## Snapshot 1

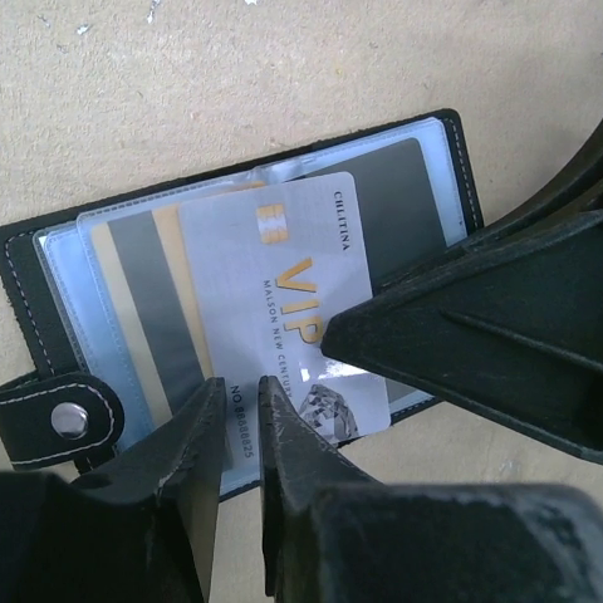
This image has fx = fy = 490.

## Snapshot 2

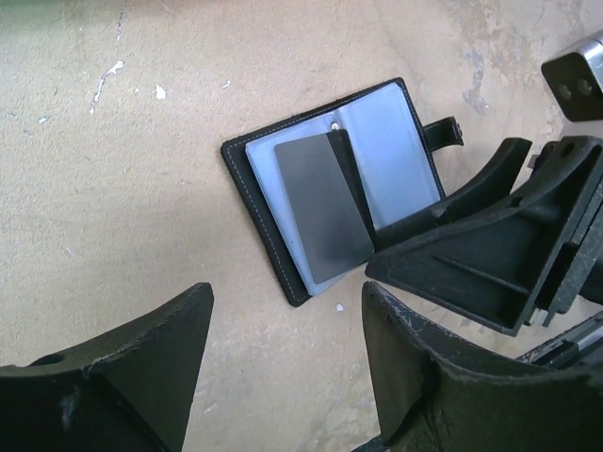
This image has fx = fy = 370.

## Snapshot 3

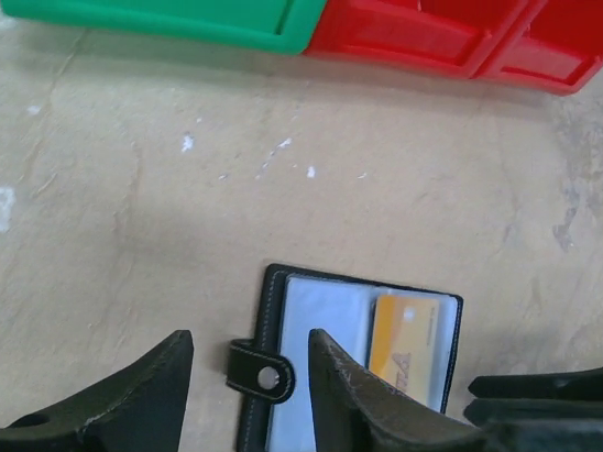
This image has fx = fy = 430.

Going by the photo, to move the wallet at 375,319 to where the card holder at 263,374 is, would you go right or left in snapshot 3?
Left.
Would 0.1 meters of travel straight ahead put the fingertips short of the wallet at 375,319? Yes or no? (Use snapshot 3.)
No.
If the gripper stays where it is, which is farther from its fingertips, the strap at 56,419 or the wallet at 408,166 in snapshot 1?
The wallet.
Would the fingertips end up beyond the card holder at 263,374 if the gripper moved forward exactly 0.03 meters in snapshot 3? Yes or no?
Yes.
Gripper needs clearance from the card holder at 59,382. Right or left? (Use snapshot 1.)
Right.
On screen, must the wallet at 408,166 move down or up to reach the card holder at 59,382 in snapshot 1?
Down.
